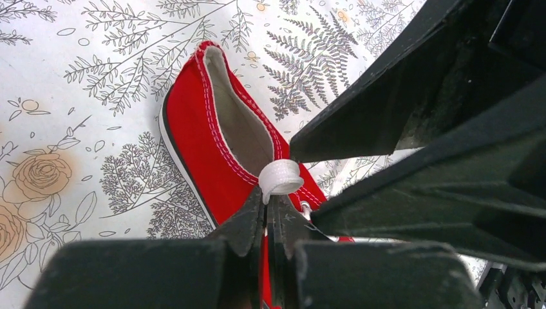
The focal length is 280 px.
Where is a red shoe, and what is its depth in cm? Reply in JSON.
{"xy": [222, 138], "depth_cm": 15.7}
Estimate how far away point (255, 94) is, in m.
0.24
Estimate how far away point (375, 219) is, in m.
0.09
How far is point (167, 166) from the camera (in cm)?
19.8
